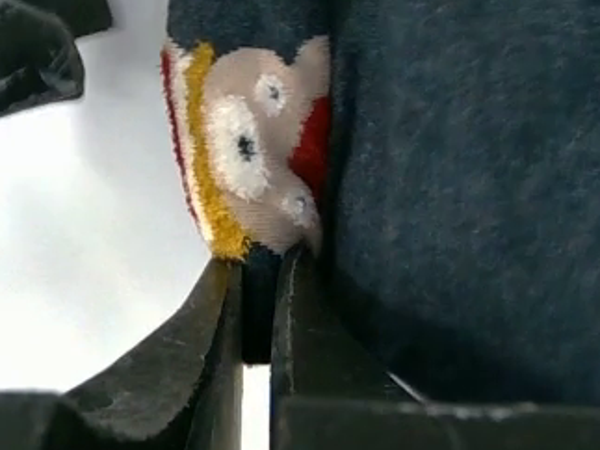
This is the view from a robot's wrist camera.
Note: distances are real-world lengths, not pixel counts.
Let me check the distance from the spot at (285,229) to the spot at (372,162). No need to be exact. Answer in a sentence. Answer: The distance from the spot at (285,229) to the spot at (372,162) is 2cm.
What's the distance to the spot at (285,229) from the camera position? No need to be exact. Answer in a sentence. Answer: Seen from the camera, the spot at (285,229) lies at a depth of 13cm.
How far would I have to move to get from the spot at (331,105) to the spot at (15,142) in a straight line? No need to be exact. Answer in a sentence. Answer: The segment joining the spot at (331,105) and the spot at (15,142) has a length of 18cm.
